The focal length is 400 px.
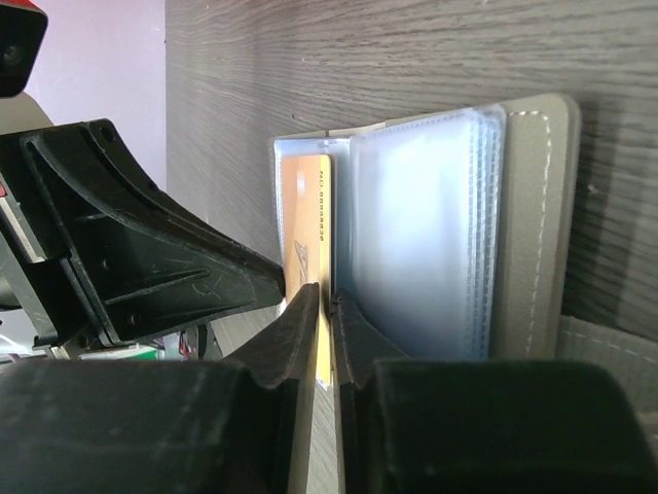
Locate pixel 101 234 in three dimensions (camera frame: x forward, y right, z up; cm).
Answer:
(17.7, -10.1, 0.6)

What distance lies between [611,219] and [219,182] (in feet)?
1.005

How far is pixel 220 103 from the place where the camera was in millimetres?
320

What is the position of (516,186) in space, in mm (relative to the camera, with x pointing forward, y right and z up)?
(83, 38, 12)

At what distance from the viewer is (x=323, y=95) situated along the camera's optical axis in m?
0.169

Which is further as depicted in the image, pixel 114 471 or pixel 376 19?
pixel 376 19

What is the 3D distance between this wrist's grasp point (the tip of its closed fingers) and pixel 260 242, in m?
0.111

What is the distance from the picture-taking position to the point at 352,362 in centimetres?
7.8

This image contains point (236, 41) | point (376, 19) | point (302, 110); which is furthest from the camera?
point (236, 41)

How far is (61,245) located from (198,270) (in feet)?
0.184

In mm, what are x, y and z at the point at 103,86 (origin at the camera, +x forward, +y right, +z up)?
(625, -357, 250)

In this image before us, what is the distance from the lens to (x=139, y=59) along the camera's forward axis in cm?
63.2

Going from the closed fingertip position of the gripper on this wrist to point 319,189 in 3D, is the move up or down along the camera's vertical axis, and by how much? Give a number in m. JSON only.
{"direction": "up", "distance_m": 0.038}

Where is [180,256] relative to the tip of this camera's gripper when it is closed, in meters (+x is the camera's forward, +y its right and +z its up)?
(0.032, -0.065, 0.013)

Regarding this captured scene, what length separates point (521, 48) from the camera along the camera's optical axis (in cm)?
8.7

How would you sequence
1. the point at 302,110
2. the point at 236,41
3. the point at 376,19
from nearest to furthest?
1. the point at 376,19
2. the point at 302,110
3. the point at 236,41

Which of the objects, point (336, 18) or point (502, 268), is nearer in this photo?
point (502, 268)

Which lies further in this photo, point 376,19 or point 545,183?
point 376,19

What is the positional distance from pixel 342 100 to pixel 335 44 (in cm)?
2.3

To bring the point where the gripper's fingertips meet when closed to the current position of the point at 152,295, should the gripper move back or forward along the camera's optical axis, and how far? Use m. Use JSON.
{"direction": "forward", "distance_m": 0.040}

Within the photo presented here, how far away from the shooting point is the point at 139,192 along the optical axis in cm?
18.5

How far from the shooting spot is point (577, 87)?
7.7cm

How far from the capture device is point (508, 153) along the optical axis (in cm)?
8.4

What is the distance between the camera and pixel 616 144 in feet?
0.235

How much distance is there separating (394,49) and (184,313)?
147mm

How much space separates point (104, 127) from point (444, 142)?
0.165m
